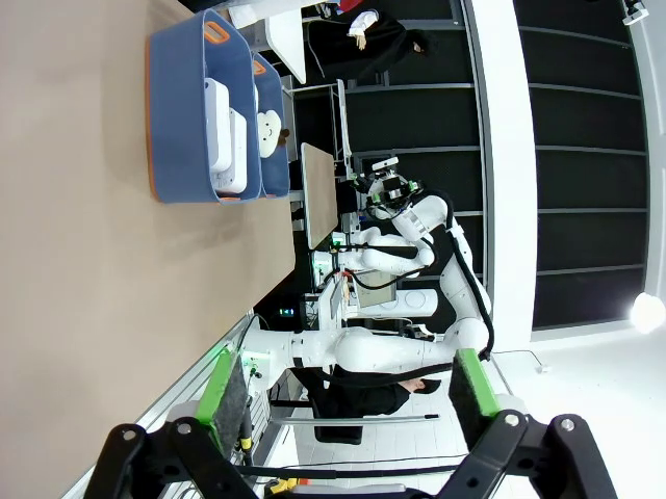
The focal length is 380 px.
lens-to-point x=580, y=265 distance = 4.1 metres
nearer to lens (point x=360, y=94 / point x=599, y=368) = Point x=599, y=368
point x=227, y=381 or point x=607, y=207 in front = Point x=227, y=381
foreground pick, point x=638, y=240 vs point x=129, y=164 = Point x=129, y=164
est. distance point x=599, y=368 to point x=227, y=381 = 4.7 metres
